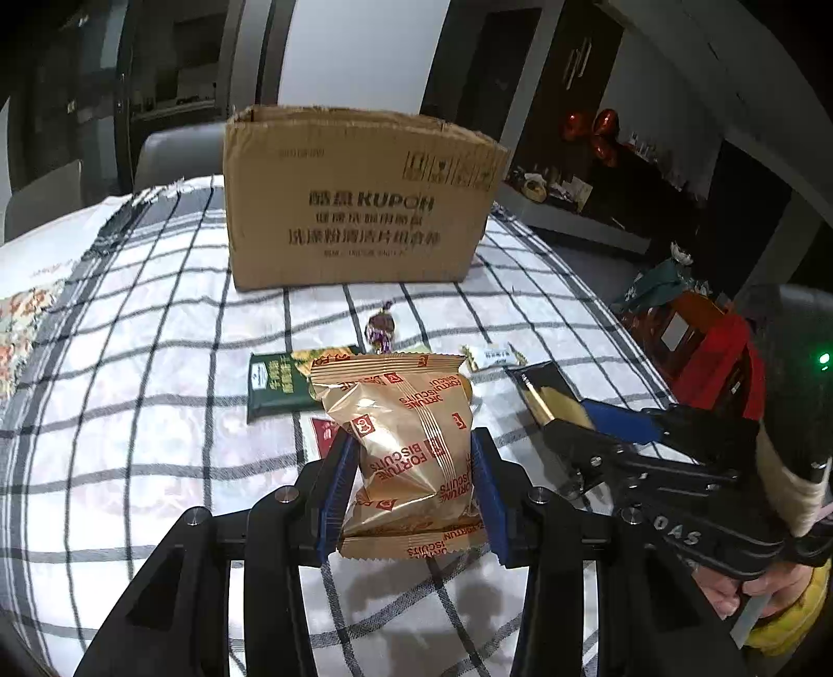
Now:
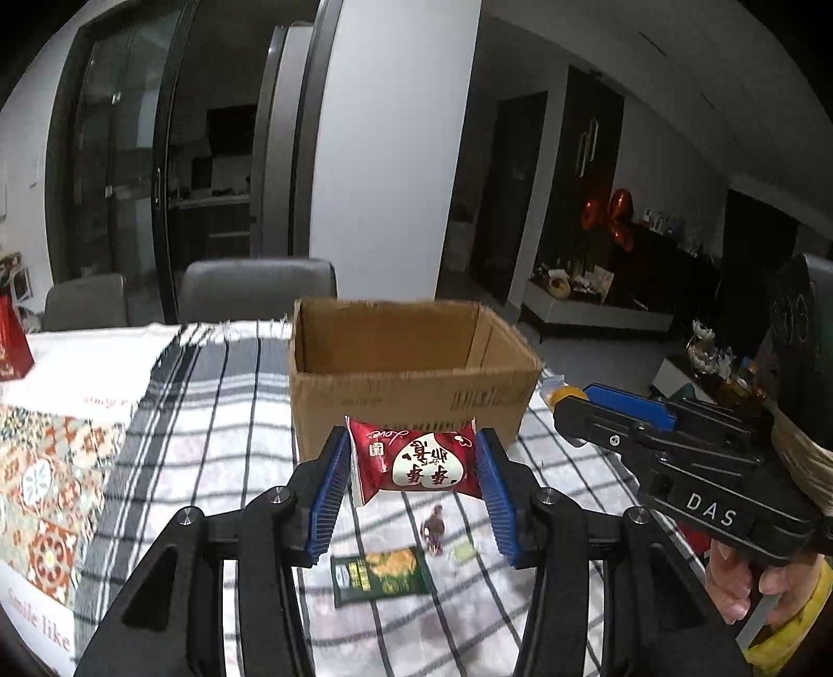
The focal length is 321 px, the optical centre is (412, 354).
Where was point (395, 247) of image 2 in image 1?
hidden
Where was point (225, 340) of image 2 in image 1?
[178, 193]
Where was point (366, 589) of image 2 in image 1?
[287, 391]
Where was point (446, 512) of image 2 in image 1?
[398, 316]
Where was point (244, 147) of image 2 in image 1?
[212, 58]
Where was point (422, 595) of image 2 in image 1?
hidden
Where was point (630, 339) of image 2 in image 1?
[604, 255]
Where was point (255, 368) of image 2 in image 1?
[204, 208]
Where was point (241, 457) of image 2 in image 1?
[173, 275]
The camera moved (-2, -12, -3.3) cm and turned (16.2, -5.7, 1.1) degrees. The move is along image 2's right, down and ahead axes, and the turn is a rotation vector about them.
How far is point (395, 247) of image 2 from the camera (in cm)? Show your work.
In image 1: hidden, so can't triangulate
Depth by eye ≈ 134.8 cm
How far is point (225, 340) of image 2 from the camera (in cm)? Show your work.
In image 1: (178, 193)
Lens distortion: too large to triangulate
Depth by eye ≈ 52.5 cm
